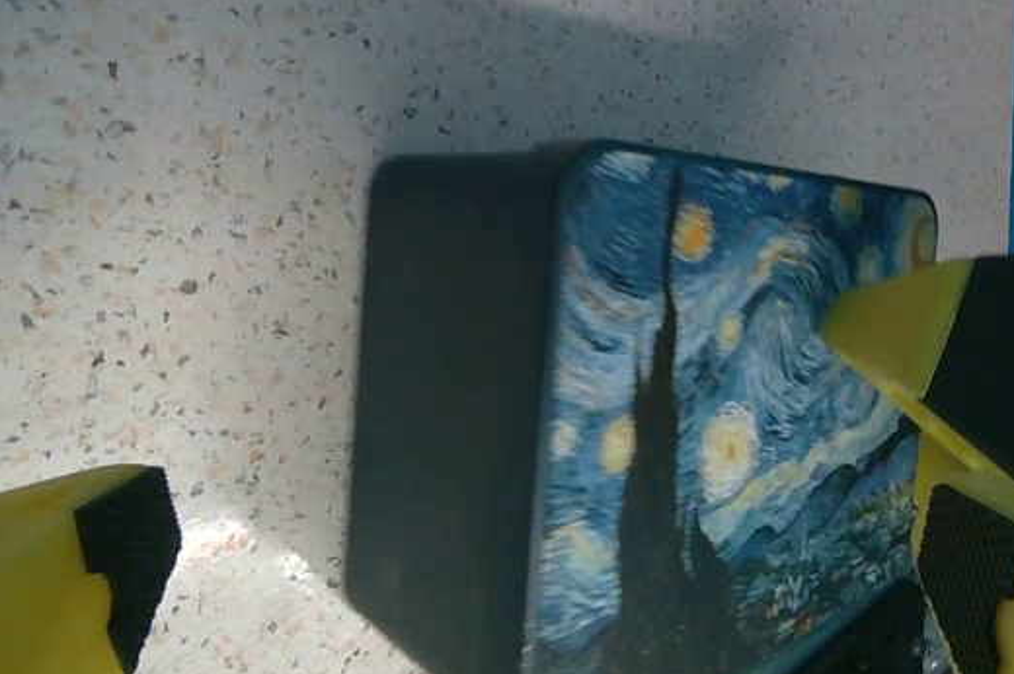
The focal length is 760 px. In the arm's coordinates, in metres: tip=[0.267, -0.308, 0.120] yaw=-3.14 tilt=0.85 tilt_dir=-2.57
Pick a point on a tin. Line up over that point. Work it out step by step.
Tin: pixel (685, 406)
Going straight down, the gripper lands at: (214, 360)
Gap right in the image ≈ 0.071 m
Gap up in the image ≈ -0.007 m
Image right, in the arm's axes = (cos(yaw), sin(yaw)) = (cos(-3.14), sin(-3.14)) = (-1.000, -0.002)
Image up, in the arm's axes = (-sin(yaw), cos(yaw)) = (0.002, -1.000)
Move = gap right · image right + gap up · image up = 0.071 · (-1.000, -0.002) + (-0.007) · (0.002, -1.000) = (-0.071, 0.007) m
Target = tip + move = (0.267, -0.308) + (-0.071, 0.007) = (0.196, -0.301) m
Distance to move = √((-0.071)² + 0.007²) = 0.071 m
Already lined up (within 0.02 m)? 0.071 ≥ 0.02, so no
